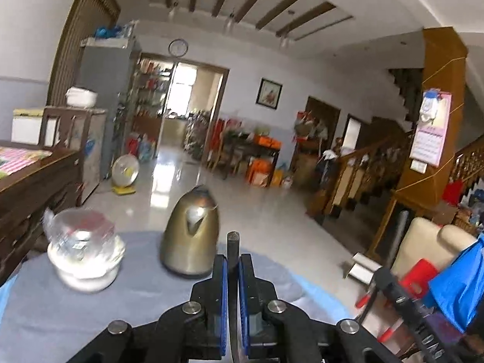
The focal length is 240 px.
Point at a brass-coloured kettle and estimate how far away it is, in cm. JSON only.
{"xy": [190, 240], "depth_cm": 55.5}
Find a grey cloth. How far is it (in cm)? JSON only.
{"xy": [75, 321], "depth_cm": 34.6}
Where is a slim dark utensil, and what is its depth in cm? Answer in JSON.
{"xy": [233, 244], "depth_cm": 12.6}
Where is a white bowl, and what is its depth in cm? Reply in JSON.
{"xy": [86, 267], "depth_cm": 39.3}
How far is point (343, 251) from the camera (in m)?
2.428
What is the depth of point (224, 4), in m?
2.553
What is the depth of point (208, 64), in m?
3.942
